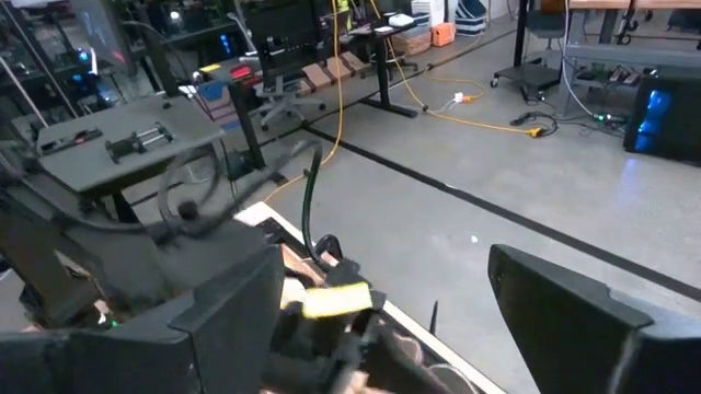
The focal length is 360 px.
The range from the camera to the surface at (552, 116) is 118.6 in.
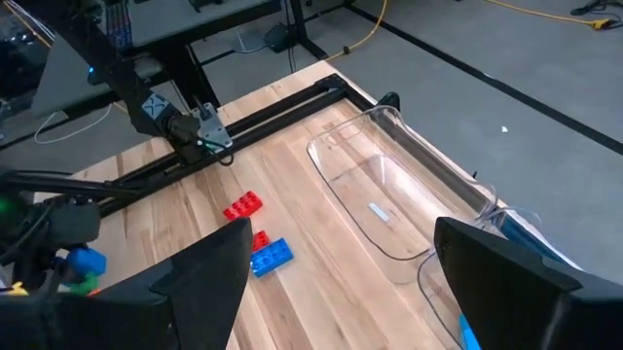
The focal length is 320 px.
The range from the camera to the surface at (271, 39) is 110.7 in.
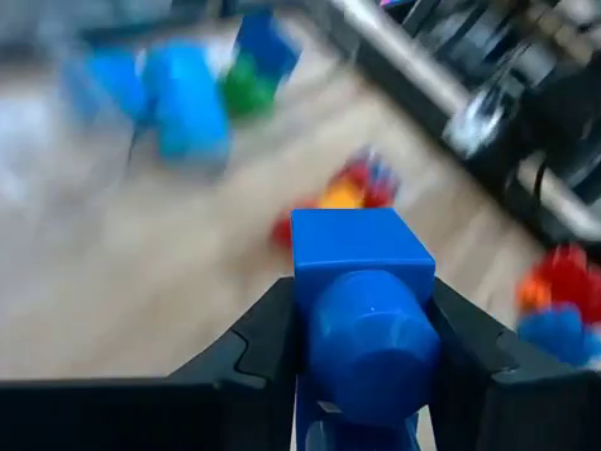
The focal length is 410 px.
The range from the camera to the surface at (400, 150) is 20.8 in.
